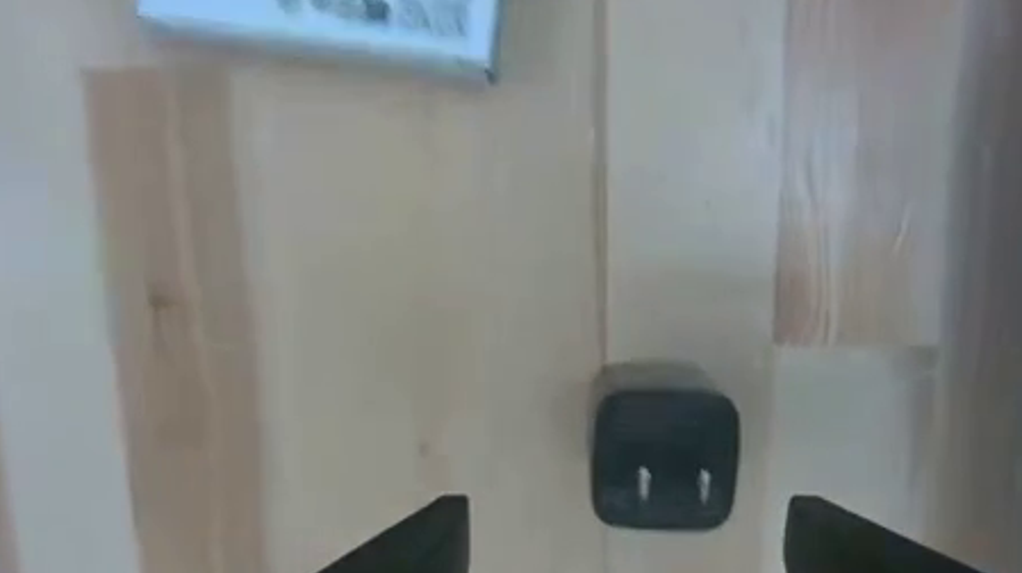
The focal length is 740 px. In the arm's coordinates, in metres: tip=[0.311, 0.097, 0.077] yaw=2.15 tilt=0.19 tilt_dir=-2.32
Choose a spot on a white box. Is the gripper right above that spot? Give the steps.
White box: at (408, 23)
Going straight down, the gripper lands at: (619, 438)
Gap right in the picture ≈ -0.049 m
Gap up in the picture ≈ 0.092 m
Picture right, in the arm's axes = (cos(yaw), sin(yaw)) = (cos(2.15), sin(2.15)) = (-0.547, 0.837)
Picture up, in the arm's axes = (-sin(yaw), cos(yaw)) = (-0.837, -0.547)
Move = gap right × picture right + gap up × picture up = -0.049 × (-0.547, 0.837) + 0.092 × (-0.837, -0.547) = (-0.050, -0.091) m
Target = tip + move = (0.311, 0.097) + (-0.050, -0.091) = (0.261, 0.006) m
Length of the move = √((-0.050)² + (-0.091)²) = 0.104 m
Lined up (within 0.02 m)? 0.104 ≥ 0.02, so no
